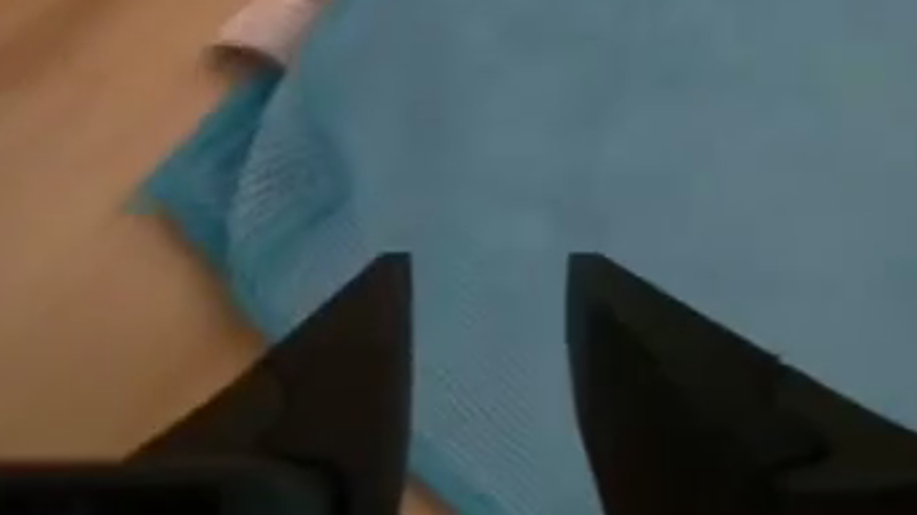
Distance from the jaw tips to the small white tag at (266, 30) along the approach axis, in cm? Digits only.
7.3
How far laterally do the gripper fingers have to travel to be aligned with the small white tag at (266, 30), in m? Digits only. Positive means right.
-0.041
